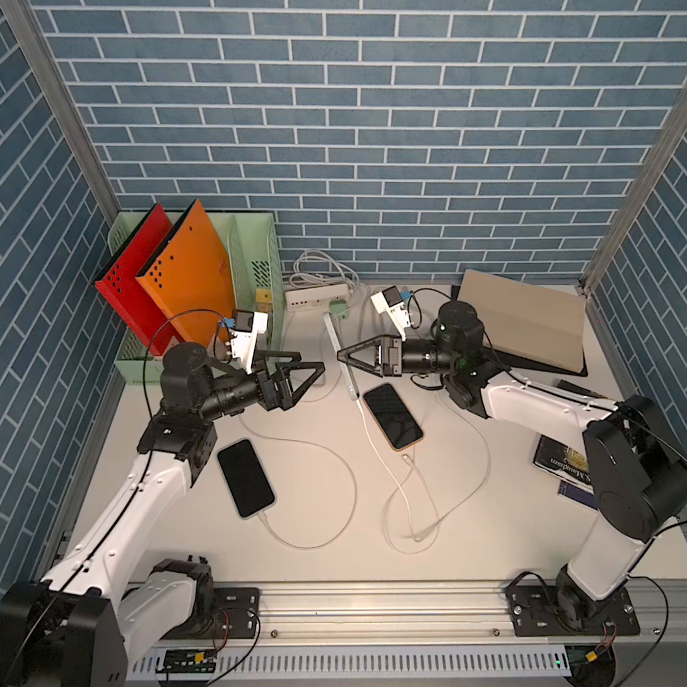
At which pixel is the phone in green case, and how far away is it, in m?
(246, 481), 0.871 m
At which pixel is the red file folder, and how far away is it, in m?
(119, 286), 0.843 m
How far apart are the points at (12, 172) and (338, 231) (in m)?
0.653
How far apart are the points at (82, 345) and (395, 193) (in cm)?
75.5
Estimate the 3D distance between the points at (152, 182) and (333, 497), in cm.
78.0
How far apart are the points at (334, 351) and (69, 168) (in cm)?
68.3
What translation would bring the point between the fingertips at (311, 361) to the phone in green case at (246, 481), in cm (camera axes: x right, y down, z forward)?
-13.3, 23.7, 13.4
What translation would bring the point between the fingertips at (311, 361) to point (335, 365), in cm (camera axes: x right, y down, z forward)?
3.8, 0.7, -0.2
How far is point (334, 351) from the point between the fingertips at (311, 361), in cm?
4.0
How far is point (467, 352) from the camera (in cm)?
68.9
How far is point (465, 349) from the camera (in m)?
0.681
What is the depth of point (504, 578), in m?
0.789
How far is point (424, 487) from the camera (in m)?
0.890
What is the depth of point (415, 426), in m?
0.966
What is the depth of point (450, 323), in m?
0.681
